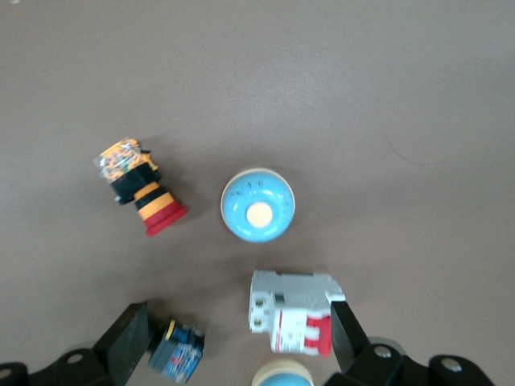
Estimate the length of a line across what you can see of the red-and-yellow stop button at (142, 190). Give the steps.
True size: about 7.6 cm
Endpoints: (113, 145), (166, 227)
Size in the image = sqrt((166 - 113)^2 + (227 - 145)^2) = 98 px
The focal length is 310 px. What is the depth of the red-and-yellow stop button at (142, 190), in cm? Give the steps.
Depth = focal length * true size / size in the image = 310 * 7.6 / 98 = 24.0 cm
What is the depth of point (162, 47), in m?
0.253
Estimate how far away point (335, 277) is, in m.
0.296
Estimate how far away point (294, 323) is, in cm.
23.1
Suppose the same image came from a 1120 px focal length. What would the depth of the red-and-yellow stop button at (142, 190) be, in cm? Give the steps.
Depth = focal length * true size / size in the image = 1120 * 7.6 / 98 = 86.9 cm
